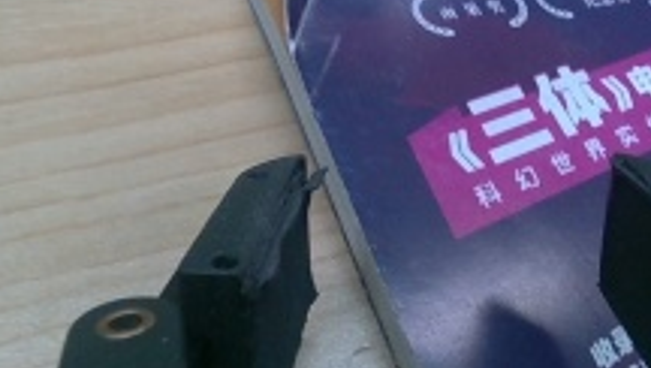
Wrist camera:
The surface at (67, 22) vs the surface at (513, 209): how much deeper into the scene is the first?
31 mm
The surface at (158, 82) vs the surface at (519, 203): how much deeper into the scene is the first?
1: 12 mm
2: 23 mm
2
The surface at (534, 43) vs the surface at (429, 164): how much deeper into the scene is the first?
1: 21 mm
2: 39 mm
1
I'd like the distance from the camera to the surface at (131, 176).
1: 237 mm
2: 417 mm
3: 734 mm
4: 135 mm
4
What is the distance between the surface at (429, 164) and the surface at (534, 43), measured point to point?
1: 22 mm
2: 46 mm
2
